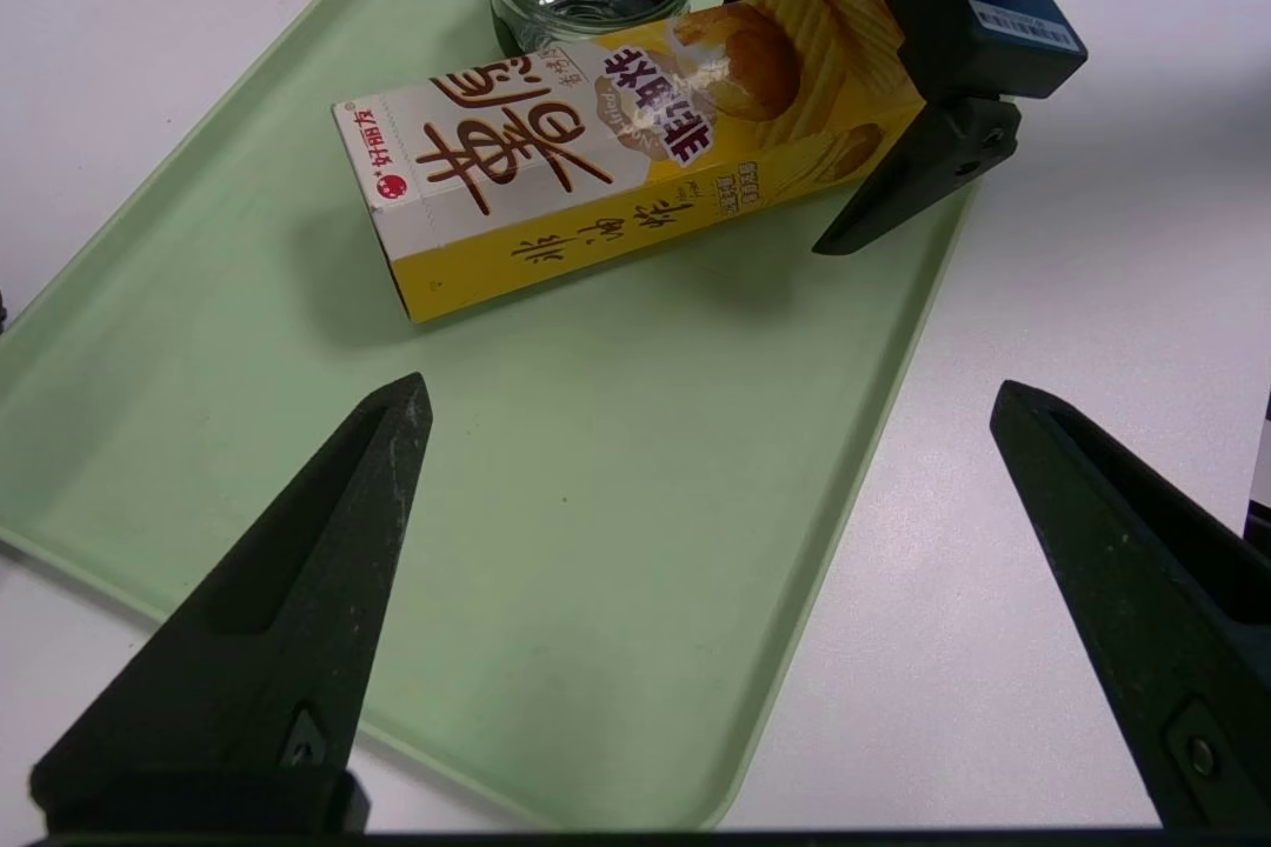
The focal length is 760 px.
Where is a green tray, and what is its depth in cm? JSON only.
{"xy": [665, 389], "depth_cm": 26.9}
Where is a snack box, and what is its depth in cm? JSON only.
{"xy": [565, 154], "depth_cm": 22.8}
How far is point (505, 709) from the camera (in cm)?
22.8
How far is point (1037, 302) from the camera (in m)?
0.303
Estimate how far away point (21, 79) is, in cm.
28.6
